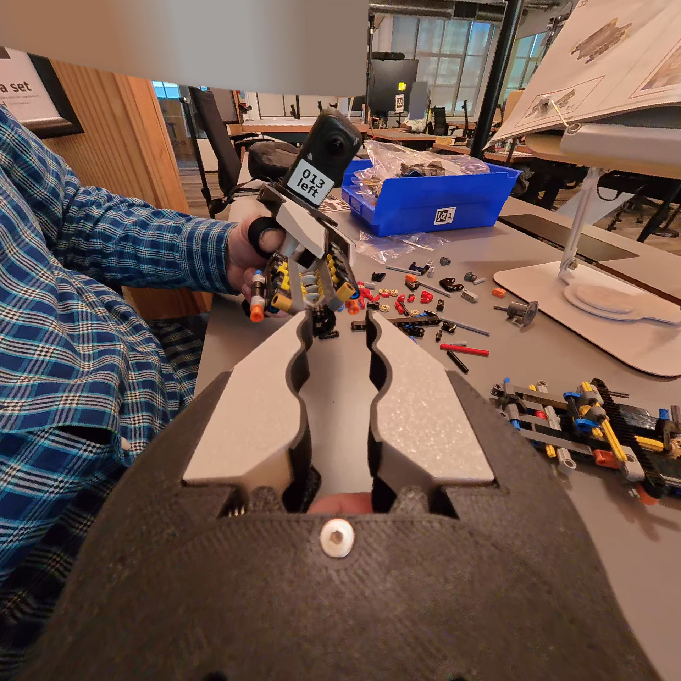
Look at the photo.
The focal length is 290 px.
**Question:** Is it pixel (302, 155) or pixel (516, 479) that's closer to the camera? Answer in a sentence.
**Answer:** Comparing how far pixel (302, 155) and pixel (516, 479) are from the camera, the nearer is pixel (516, 479).

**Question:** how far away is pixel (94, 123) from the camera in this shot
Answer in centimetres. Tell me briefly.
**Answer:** Along the camera's viewing axis, pixel (94, 123) is 54.1 cm out.

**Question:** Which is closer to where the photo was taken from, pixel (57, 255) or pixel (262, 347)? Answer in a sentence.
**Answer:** Of pixel (57, 255) and pixel (262, 347), the one in front from the camera's view is pixel (262, 347).

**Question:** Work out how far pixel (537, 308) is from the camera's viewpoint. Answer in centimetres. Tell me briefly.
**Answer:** The depth at pixel (537, 308) is 35.4 cm.

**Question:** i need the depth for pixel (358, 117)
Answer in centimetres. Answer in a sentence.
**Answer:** Relative to the camera, pixel (358, 117) sits at a depth of 446.3 cm.

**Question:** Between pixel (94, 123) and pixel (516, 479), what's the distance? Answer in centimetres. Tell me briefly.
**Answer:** As the crow flies, pixel (94, 123) to pixel (516, 479) is 82.3 cm.

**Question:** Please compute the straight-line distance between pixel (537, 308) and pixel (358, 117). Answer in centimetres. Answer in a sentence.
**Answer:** Taking depth into account, pixel (537, 308) and pixel (358, 117) are 535.7 cm apart.

